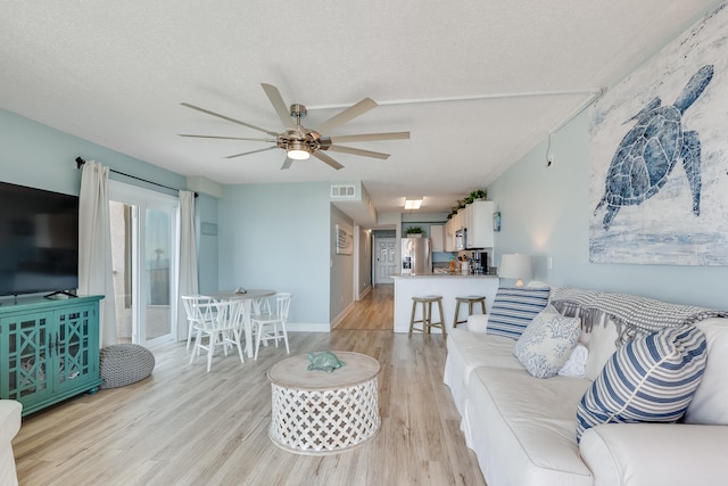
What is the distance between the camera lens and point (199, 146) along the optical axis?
3.74 metres

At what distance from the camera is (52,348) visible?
2.71 meters

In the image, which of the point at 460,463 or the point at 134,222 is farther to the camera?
the point at 134,222

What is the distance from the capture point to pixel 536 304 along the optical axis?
108 inches

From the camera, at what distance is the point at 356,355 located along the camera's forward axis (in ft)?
8.93

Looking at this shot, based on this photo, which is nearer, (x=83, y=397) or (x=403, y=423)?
(x=403, y=423)

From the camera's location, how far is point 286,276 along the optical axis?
567cm

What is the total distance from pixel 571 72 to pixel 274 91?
1.90 meters

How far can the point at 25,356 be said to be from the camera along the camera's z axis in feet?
8.29

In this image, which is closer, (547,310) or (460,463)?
(460,463)

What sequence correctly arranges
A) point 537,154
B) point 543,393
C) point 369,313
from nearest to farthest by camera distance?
1. point 543,393
2. point 537,154
3. point 369,313

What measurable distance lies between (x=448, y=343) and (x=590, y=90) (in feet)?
7.51

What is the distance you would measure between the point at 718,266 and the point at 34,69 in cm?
402

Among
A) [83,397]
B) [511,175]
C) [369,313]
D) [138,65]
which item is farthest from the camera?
[369,313]

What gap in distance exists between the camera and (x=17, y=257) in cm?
264

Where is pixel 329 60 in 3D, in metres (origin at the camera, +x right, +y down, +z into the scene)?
(-0.21, -1.12, 2.10)

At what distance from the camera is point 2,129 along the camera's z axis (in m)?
2.78

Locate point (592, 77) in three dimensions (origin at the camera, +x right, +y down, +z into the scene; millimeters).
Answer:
(1528, -1105, 2285)

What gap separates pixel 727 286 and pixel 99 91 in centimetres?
394

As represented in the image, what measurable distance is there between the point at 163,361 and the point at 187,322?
3.63 feet

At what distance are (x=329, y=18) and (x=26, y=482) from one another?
294 centimetres

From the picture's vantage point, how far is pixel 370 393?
90.7 inches

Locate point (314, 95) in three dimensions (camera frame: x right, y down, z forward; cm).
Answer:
(-36, -109, 251)
